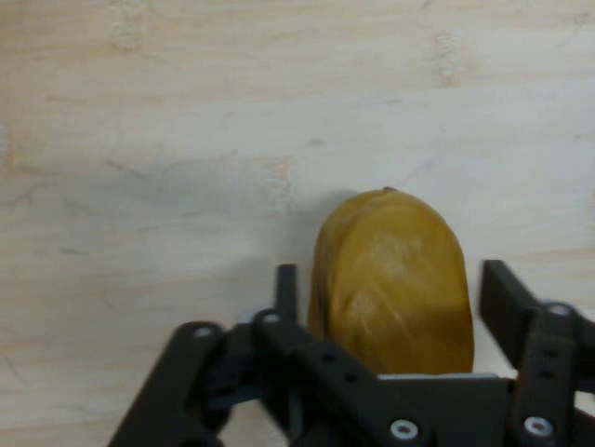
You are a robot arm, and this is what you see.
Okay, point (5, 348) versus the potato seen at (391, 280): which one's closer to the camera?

the potato seen at (391, 280)

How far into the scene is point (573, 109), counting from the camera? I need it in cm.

24.7 centimetres

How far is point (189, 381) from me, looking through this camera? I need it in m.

0.117 metres

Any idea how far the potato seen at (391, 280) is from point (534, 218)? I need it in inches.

3.7 inches

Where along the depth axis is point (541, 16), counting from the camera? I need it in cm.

25.2 centimetres

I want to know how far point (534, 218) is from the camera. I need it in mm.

240 millimetres

